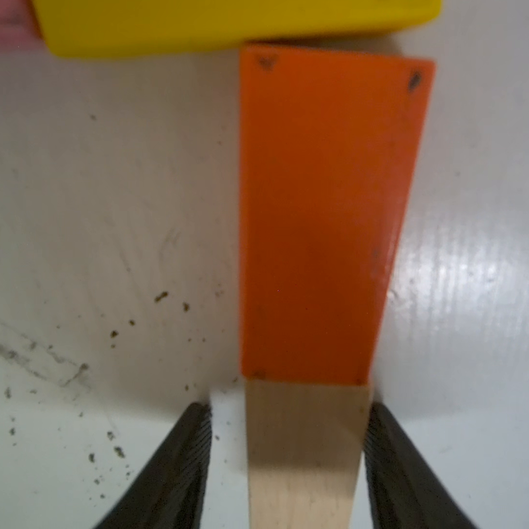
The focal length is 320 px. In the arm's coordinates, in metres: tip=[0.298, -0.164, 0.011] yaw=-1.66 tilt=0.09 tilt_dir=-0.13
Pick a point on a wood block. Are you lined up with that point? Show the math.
Wood block: pixel (302, 451)
Spot straight below the gripper: (288, 419)
Gap right in the picture: about 0.003 m
Gap up in the picture: about 0.007 m, after correcting for the viewing angle (in raw pixels, the point is below the landing spot)
Picture right, in the arm's axes = (cos(yaw), sin(yaw)) = (cos(-1.66), sin(-1.66)) = (-0.089, -0.996)
Picture up, in the arm's axes = (-sin(yaw), cos(yaw)) = (0.996, -0.089)
Move = gap right * picture right + gap up * picture up = 0.003 * (-0.089, -0.996) + 0.007 * (0.996, -0.089) = (0.007, -0.004) m
Target = tip + move = (0.298, -0.164) + (0.007, -0.004) = (0.305, -0.168) m
Length of the move = sqrt(0.007^2 + (-0.004)^2) = 0.008 m
Lined up (within 0.02 m)? 0.008 < 0.02, so yes
